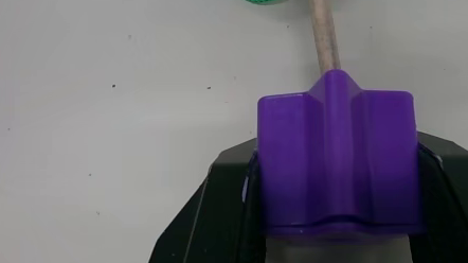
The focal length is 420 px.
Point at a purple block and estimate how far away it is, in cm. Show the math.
Location: (337, 141)
Edge pixels: (259, 161), (416, 150)
Size in the image = √((416 - 259)² + (161 - 150)²) = 157 px
Real size ≈ 3.0 cm
Depth = focal length · real size / size in the image = 420 · 3.0 / 157 = 8.0 cm
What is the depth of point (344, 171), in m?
0.073
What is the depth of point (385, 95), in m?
0.082
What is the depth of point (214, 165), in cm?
7.6
